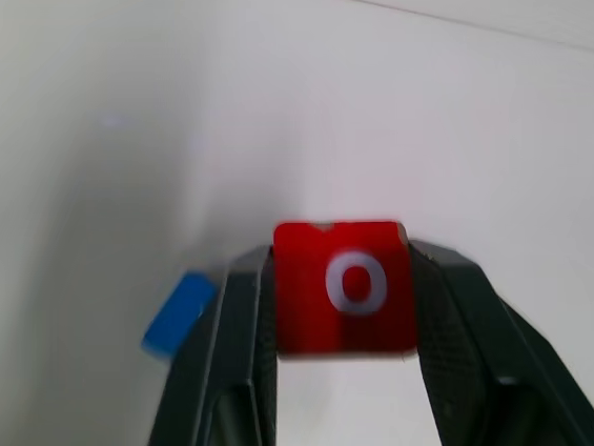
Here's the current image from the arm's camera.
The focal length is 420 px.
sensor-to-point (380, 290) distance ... 0.093 m
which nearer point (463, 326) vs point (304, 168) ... point (463, 326)
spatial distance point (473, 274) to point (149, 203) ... 0.138 m
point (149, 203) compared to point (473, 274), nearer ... point (473, 274)
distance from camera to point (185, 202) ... 0.176 m
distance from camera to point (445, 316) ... 0.071 m
